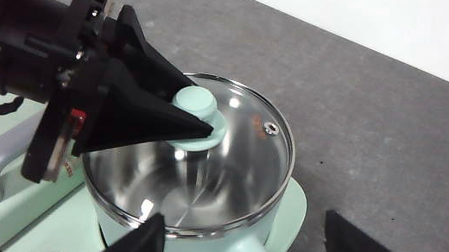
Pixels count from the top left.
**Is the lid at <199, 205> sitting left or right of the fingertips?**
left

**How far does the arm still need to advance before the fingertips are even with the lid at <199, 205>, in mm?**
177

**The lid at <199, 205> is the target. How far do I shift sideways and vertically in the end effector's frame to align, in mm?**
38 to the left, then 104 down

